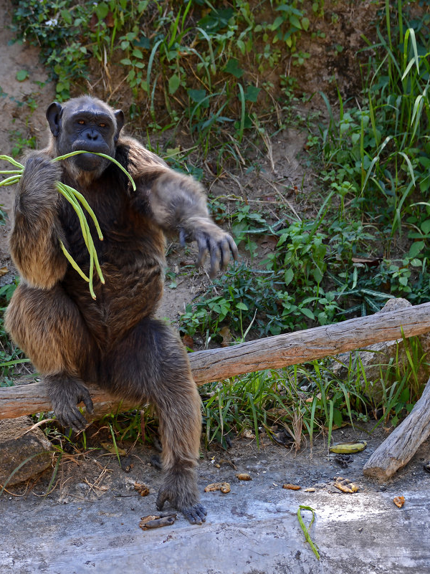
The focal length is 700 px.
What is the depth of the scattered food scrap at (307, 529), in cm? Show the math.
Edge pixels: (310, 506), (316, 559)
True span ≈ 28.5 cm
Span in pixels = √((316 - 310)² + (559 - 506)²) = 53 px
Depth = focal length · true span / span in pixels = 700 · 28.5 / 53 = 376.4 cm
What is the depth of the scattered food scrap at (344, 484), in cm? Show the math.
Edge pixels: (335, 477), (356, 492)
True span ≈ 16.1 cm
Span in pixels = √((356 - 335)² + (492 - 477)²) = 26 px
Depth = focal length · true span / span in pixels = 700 · 16.1 / 26 = 433.5 cm
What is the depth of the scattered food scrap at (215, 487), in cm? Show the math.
Edge pixels: (204, 489), (230, 489)
True span ≈ 17.0 cm
Span in pixels = 230 - 204 = 26 px
Depth = focal length · true span / span in pixels = 700 · 17.0 / 26 = 457.7 cm
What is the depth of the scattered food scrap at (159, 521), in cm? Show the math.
Edge pixels: (138, 524), (176, 517)
True span ≈ 21.2 cm
Span in pixels = √((176 - 138)² + (524 - 517)²) = 39 px
Depth = focal length · true span / span in pixels = 700 · 21.2 / 39 = 380.5 cm
